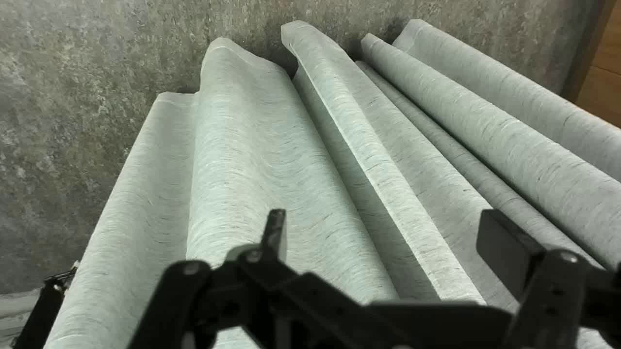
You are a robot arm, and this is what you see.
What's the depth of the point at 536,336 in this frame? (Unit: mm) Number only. 74
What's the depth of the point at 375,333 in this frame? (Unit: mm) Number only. 75
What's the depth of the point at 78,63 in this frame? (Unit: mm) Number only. 1108
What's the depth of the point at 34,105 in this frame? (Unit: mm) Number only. 1142
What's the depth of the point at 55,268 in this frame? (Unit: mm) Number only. 1502
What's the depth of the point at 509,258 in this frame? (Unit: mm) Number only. 135
